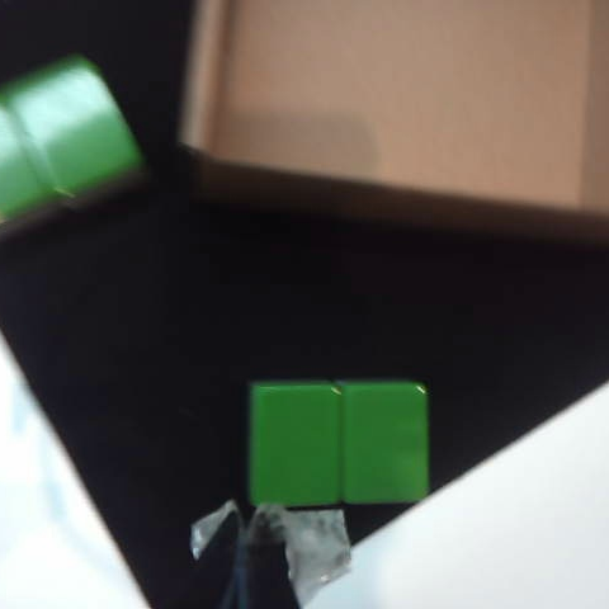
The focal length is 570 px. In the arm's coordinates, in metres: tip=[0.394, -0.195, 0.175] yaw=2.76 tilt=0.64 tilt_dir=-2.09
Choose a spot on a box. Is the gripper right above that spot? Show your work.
Box: pixel (525, 117)
Spot straight below the gripper: (239, 444)
Gap right in the image ≈ 0.119 m
Gap up in the image ≈ 0.144 m
Image right, in the arm's axes = (cos(yaw), sin(yaw)) = (cos(2.76), sin(2.76)) = (-0.928, 0.372)
Image up, in the arm's axes = (-sin(yaw), cos(yaw)) = (-0.372, -0.928)
Move = gap right * image right + gap up * image up = 0.119 * (-0.928, 0.372) + 0.144 * (-0.372, -0.928) = (-0.164, -0.089) m
New position = tip + move = (0.394, -0.195) + (-0.164, -0.089) = (0.230, -0.284) m
Length of the move = sqrt((-0.164)^2 + (-0.089)^2) = 0.187 m
Lined up (within 0.02 m)? 0.187 >= 0.02, so no
